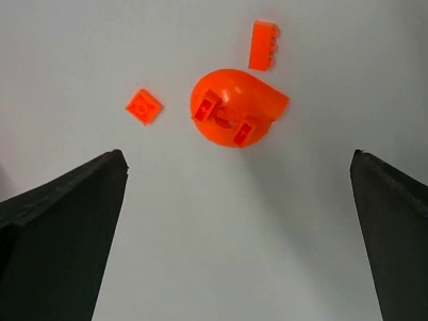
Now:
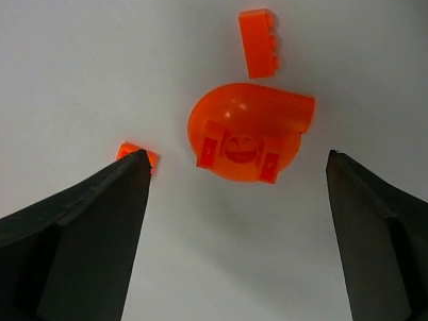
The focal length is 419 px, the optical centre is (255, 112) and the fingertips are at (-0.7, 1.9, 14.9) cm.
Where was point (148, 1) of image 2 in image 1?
out of view
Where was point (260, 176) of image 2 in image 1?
[233, 140]
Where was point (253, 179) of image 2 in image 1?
[228, 140]
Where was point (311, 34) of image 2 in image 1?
[299, 51]
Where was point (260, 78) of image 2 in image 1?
[255, 70]
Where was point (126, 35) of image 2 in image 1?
[172, 12]
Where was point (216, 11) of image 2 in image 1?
[240, 15]
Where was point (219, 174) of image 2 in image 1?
[204, 130]
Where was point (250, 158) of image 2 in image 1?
[230, 126]
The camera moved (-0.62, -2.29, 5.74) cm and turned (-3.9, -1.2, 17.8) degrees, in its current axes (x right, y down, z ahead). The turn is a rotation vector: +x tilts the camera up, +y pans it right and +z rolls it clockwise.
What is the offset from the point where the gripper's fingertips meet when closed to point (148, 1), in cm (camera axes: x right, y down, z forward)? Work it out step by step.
In image 1: out of view, so can't triangulate
Depth ≈ 15.2 cm
Right of the camera = (x - centre x) × depth / focal length = (148 - 255) × 15.2 / 419 = -3.9 cm
Down from the camera = (y - centre y) × depth / focal length = (1 - 112) × 15.2 / 419 = -4.0 cm
Offset = (right, down, depth) - fingertips = (-3.9, -4.0, 15.2) - (-0.7, 1.9, 14.9) = (-3.2, -5.9, 0.3) cm
Between the fingers? no
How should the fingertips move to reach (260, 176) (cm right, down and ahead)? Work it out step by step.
In image 1: (233, 140)
Lens distortion: small
Without the rotation = (233, 140) rotated by (3.9, 1.2, -17.8) degrees = (247, 116)
Shift in y = 116 - 176 = -60 px
Pixels from centre = 116 - 112 = 4 px
Depth = (focal length × move down - pixels from centre × move ahead) / shift = (419 × (-2.29) - 4 × 5.74) / (-60) = (-959.51 - 22.96) / (-60) = -982.47 / (-60) = 16.4 cm
Right of the camera = (x - centre x) × depth / focal length = (260 - 255) × 16.4 / 419 = 0.2 cm
Down from the camera = (y - centre y) × depth / focal length = (176 - 112) × 16.4 / 419 = 2.5 cm
Offset = (right, down, depth) - fingertips = (0.2, 2.5, 16.4) - (-0.7, 1.9, 14.9) = (0.9, 0.6, 1.5) cm
Between the fingers? maybe
